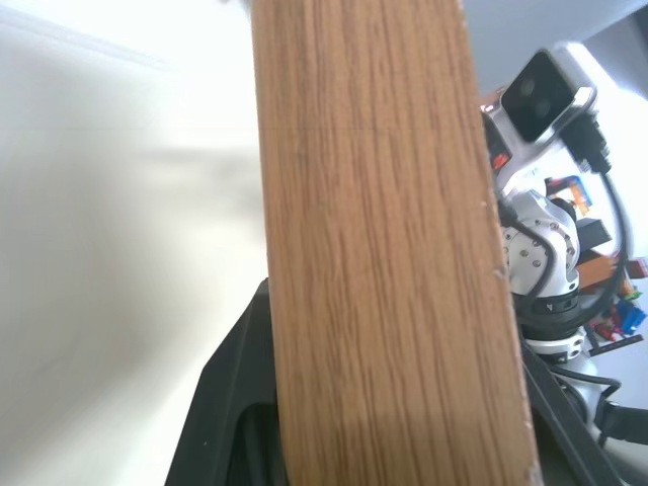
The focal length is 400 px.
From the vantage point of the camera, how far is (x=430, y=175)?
6.1 cm

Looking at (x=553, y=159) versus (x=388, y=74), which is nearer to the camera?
(x=388, y=74)

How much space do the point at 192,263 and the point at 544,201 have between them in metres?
0.215

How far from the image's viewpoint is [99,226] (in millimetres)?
182

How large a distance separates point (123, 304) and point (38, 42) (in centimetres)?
13.5

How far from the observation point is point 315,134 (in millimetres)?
62

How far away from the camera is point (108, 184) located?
19.8 cm

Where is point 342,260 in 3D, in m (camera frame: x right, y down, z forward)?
(0.003, 0.002, 0.060)

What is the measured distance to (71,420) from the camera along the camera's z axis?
137 mm

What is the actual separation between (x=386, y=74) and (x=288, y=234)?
29mm

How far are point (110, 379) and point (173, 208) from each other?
10.8cm

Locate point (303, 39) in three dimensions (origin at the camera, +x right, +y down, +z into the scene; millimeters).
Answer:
(-3, -33, 63)

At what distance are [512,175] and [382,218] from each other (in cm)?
20.6

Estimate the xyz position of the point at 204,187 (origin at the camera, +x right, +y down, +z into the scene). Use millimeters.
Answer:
(-80, -38, 267)

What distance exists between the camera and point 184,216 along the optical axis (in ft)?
0.786

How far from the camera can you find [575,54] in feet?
0.692

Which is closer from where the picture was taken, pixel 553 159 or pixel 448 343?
pixel 448 343

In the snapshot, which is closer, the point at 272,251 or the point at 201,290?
the point at 272,251

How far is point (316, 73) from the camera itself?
63 millimetres

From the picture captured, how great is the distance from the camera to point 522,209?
0.249 meters

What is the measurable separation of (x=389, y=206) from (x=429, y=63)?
0.024m

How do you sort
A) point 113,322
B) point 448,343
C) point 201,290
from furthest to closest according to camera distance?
point 201,290
point 113,322
point 448,343

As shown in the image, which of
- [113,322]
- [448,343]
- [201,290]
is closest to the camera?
[448,343]
